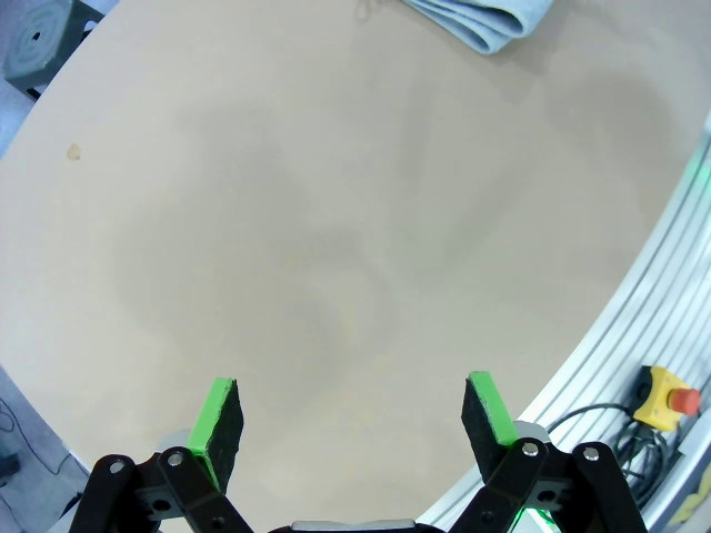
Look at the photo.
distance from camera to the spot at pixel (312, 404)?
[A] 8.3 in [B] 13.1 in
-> B
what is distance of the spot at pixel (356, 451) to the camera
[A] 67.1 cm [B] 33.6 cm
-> B
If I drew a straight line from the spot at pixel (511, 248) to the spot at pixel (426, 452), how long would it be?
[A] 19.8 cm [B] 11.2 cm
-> A
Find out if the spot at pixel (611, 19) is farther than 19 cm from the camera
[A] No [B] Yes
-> B
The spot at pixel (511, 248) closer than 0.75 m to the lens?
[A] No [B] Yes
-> B
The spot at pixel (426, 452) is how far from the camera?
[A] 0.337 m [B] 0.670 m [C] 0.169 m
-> A
